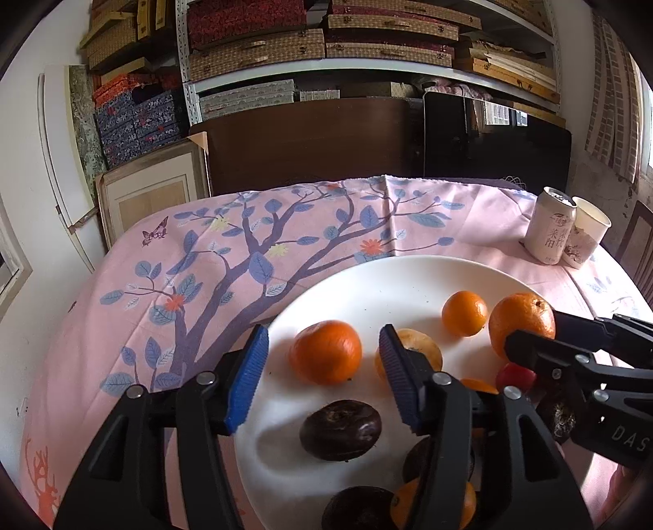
Has the spot at pixel <127, 321> got more than 10 centimetres of space between it and the camera? (yes/no) Yes.
The spot at pixel <140, 150> — depth? Round it. Write numbers in words. Eighty-eight centimetres.
Find the depth of the spot at pixel <335, 53>. Round it. Write numbers in words. Sixty-nine centimetres.
the depth at the spot at pixel <451, 424>? Round it. Write numbers in words. Five centimetres.
Please report the distance between the lens and the spot at pixel <228, 316>. Round it. Write numbers in words. Twenty-two centimetres.
What's the depth of the spot at pixel <472, 144> in this frame? Round it. Write numbers in words. Eighty centimetres.
